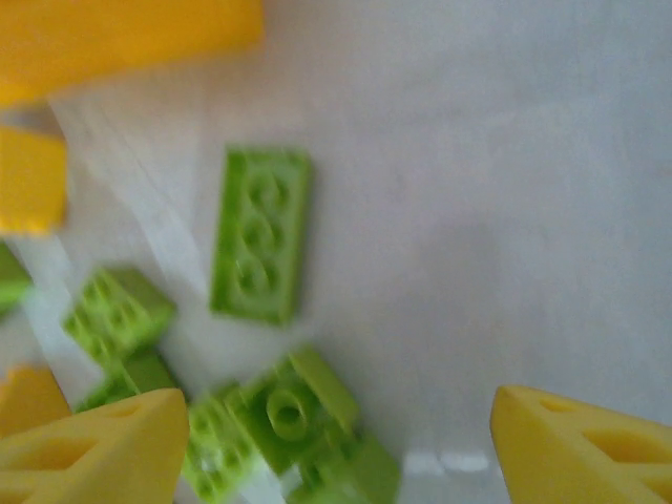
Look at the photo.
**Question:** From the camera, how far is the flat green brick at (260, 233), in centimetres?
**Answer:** 15.2 centimetres

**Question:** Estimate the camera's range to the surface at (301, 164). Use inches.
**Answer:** 5.7 inches

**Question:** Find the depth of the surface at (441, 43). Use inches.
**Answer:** 5.7 inches

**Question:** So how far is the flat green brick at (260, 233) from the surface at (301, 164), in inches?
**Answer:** 1.2 inches

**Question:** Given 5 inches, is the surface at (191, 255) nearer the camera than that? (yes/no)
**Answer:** no

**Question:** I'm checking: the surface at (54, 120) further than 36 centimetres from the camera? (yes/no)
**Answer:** no

